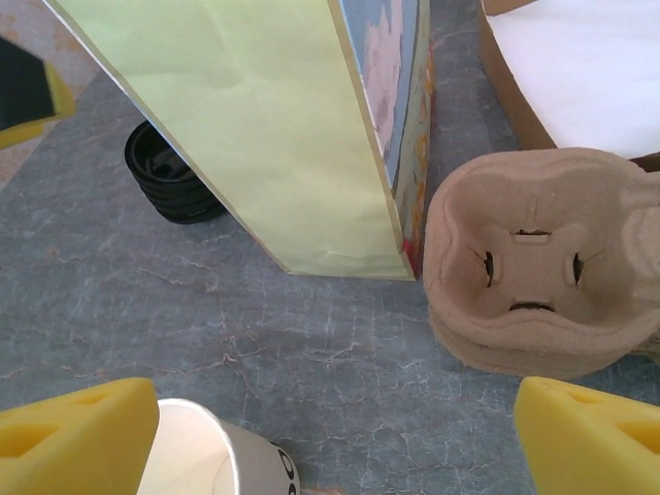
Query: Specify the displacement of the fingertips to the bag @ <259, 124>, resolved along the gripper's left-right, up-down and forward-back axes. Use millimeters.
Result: left: 36mm / up: 40mm / forward: 126mm
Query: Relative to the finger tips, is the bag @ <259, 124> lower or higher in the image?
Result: higher
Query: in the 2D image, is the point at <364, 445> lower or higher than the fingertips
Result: lower
